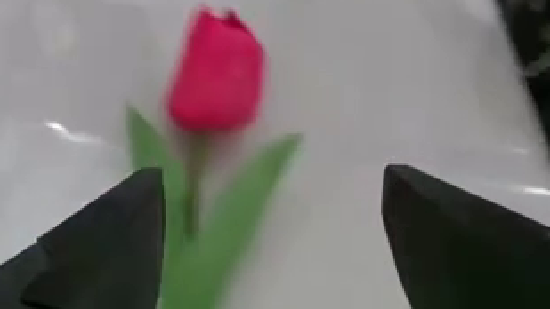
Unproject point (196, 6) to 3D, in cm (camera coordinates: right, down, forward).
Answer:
(-3.6, -6.8, 25.6)

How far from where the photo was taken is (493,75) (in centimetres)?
27.7

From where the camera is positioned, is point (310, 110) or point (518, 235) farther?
point (310, 110)

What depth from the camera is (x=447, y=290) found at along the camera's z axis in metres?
0.09

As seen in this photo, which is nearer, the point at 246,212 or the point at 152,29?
the point at 246,212

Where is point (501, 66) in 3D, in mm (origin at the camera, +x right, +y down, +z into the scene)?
(107, -42, 282)

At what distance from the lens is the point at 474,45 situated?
0.938ft

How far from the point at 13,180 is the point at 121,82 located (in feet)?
0.19

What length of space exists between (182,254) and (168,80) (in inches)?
2.96

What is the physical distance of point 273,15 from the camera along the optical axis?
264 millimetres

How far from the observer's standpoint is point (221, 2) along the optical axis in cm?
26.1

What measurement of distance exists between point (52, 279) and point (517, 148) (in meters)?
0.23

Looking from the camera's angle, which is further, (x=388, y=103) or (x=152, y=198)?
(x=388, y=103)

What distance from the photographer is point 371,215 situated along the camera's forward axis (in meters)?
0.22

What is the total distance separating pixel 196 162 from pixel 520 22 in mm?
174

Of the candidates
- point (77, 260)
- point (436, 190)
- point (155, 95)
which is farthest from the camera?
point (155, 95)

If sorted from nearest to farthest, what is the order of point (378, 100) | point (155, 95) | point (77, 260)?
point (77, 260), point (155, 95), point (378, 100)

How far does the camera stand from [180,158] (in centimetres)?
21.4

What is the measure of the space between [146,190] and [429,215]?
0.04 metres

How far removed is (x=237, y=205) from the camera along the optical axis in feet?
0.68

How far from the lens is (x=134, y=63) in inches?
9.11

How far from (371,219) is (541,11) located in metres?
0.13

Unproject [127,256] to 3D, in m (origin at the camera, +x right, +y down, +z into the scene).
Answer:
(-0.021, 0.015, 0.083)
